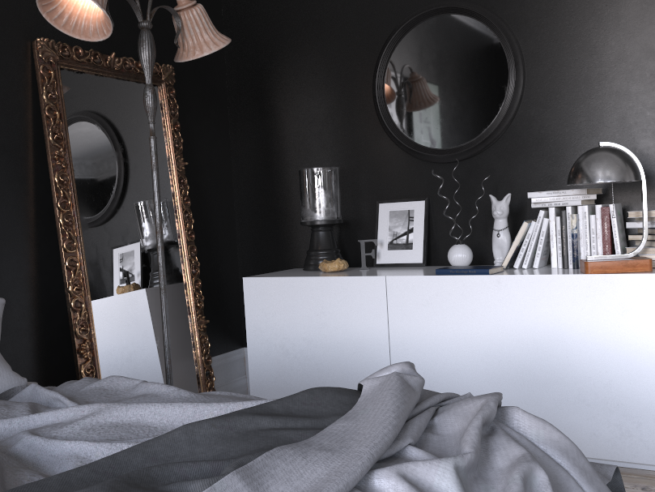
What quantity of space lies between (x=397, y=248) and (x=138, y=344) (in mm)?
1594

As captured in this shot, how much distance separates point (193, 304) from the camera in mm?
4352

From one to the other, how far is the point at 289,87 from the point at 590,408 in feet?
8.93

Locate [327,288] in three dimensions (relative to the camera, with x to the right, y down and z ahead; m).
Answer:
(0.00, 0.23, 3.90)

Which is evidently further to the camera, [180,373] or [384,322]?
[180,373]

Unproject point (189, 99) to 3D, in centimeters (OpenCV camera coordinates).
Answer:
(-89, -95, 464)

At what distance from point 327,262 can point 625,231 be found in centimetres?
164

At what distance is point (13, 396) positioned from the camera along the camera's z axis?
256cm

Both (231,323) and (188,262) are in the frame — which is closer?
(188,262)

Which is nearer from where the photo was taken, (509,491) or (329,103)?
(509,491)

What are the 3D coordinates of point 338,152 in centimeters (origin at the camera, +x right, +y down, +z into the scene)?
(7, -59, 456)

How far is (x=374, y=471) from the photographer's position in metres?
1.45

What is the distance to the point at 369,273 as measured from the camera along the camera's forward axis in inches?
155

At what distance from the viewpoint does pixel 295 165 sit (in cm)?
473

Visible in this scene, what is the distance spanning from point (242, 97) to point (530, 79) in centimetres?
197

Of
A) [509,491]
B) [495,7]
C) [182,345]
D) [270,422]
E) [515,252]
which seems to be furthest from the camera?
[182,345]

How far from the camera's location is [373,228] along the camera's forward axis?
4469 millimetres

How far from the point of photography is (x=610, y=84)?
3719 millimetres

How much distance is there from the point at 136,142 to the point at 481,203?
6.60 ft

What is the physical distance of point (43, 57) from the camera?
3612 millimetres

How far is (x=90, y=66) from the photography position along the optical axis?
3.87 metres

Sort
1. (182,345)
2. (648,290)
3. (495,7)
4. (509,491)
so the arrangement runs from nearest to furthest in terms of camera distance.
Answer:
(509,491) → (648,290) → (495,7) → (182,345)

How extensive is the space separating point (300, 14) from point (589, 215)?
2280mm
